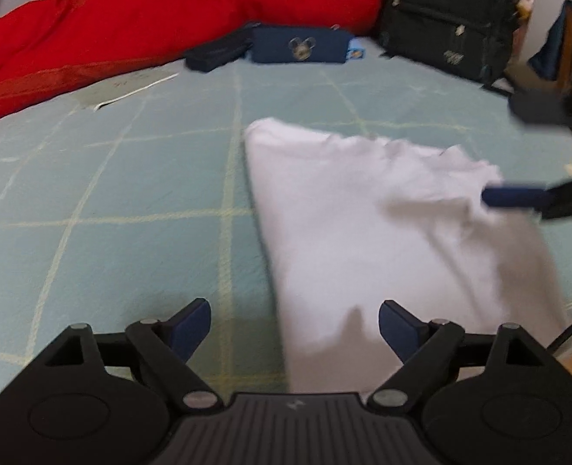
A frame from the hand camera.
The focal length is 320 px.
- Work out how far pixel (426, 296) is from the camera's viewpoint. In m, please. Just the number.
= 0.202
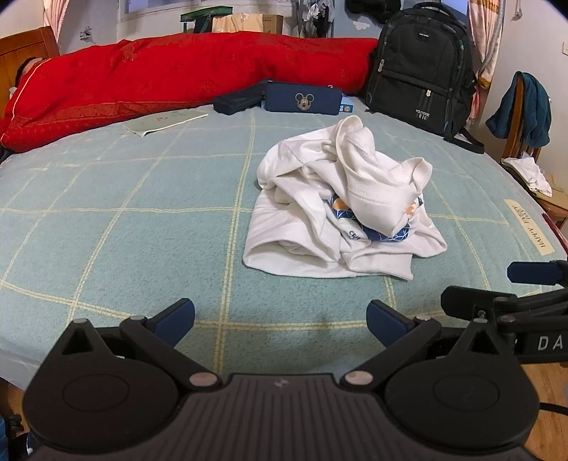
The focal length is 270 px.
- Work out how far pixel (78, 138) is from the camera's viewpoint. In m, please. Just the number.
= 0.517
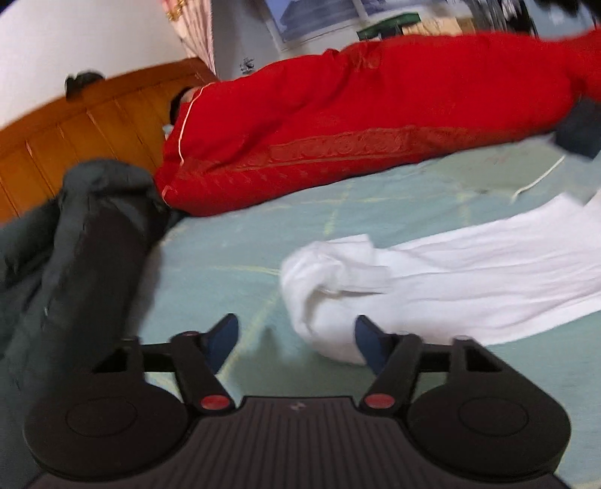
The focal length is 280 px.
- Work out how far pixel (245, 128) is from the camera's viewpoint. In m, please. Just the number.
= 0.503
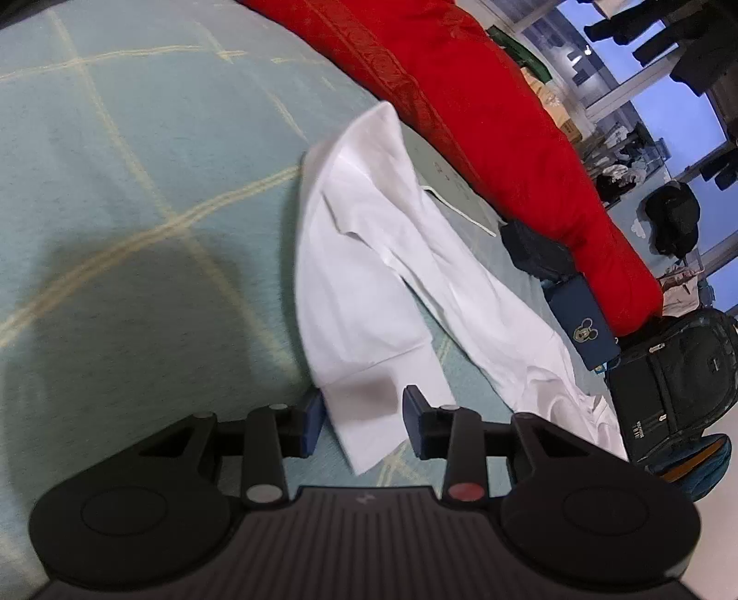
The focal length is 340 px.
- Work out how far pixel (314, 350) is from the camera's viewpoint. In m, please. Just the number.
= 0.155
